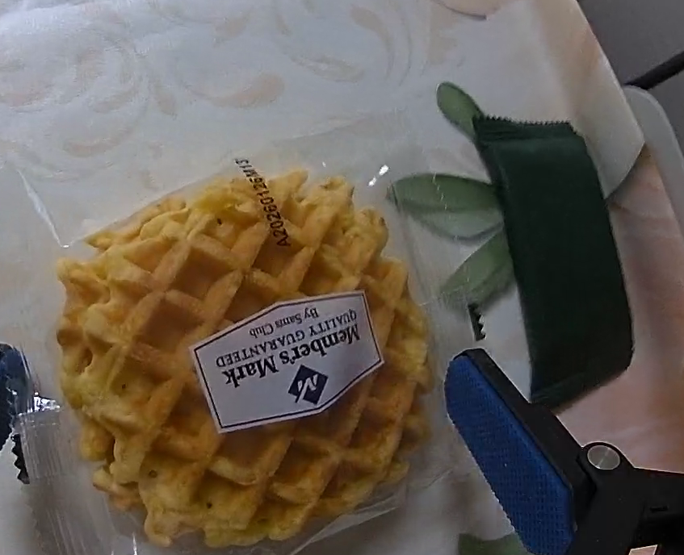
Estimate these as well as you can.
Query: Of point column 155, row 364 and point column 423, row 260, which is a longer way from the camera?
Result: Point column 423, row 260
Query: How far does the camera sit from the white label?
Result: 92 millimeters
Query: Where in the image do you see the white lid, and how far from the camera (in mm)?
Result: No white lid visible
